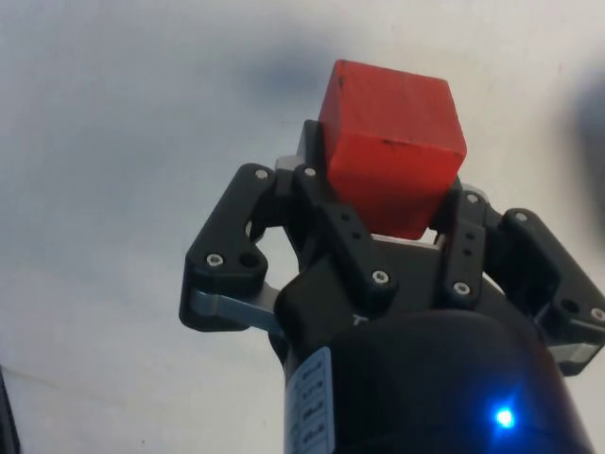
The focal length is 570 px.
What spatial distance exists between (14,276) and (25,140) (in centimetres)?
12.6

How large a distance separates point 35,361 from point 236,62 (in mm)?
331

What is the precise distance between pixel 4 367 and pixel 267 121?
0.335m

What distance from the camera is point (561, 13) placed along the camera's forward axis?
0.289 m

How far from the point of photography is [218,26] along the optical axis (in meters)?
0.284

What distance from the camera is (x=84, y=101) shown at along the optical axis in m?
0.310

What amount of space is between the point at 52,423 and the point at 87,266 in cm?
24.6

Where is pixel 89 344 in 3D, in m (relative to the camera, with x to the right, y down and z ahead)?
(-0.176, 0.088, 0.474)

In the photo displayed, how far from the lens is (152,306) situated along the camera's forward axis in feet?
1.451

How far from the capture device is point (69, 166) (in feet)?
1.119

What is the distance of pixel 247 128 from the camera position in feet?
1.077

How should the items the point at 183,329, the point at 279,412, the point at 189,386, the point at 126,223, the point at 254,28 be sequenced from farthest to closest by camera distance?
1. the point at 279,412
2. the point at 189,386
3. the point at 183,329
4. the point at 126,223
5. the point at 254,28

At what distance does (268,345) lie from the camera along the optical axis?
1.605 ft

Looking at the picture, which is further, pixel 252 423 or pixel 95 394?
pixel 252 423

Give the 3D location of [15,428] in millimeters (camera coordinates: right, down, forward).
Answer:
(-285, 189, 571)

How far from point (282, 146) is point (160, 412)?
1.120 feet

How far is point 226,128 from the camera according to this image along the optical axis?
0.327m

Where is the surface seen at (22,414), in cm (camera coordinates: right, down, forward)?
(-26.8, 16.8, 55.0)

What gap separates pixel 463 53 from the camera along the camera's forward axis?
302 millimetres

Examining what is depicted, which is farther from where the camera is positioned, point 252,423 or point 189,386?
point 252,423

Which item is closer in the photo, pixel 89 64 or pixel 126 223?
pixel 89 64

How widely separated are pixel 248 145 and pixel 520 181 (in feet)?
0.574

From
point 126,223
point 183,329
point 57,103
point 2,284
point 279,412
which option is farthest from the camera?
point 279,412
